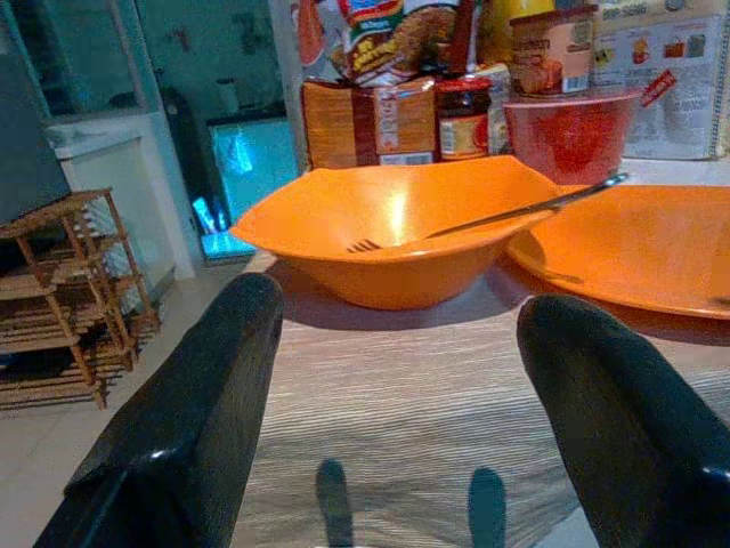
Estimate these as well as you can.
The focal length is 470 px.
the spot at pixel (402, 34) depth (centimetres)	53.9
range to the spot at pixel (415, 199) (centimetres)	35.6
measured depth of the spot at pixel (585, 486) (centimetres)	8.0
